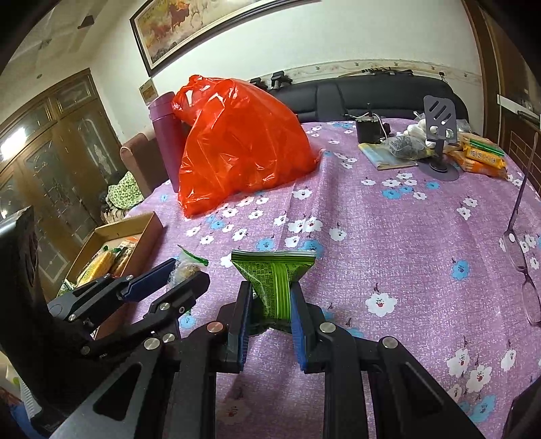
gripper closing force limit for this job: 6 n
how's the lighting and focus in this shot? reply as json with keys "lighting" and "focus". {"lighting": "bright", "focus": "mostly sharp"}
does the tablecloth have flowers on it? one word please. yes
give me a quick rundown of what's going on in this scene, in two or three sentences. a black gripper is holding something green and shiny above a table covered with a purple flowered cloth. a bright orange-red plastic bag stands toward the back, with a box of items on the left and some clutter on the right. behind the table there's a dark padded seat back, and wooden doors with glass panes are off to the left.
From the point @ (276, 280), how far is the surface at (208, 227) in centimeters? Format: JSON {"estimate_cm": 21.1}
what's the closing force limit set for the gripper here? the gripper's closing force limit is 6 n.
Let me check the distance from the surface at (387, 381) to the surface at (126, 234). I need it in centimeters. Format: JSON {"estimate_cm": 46.0}
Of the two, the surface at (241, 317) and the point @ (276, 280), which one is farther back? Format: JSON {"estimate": "point @ (276, 280)"}
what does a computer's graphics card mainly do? it mainly renders the images and video that get shown on the screen.
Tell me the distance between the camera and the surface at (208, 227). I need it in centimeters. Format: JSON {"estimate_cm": 30.5}
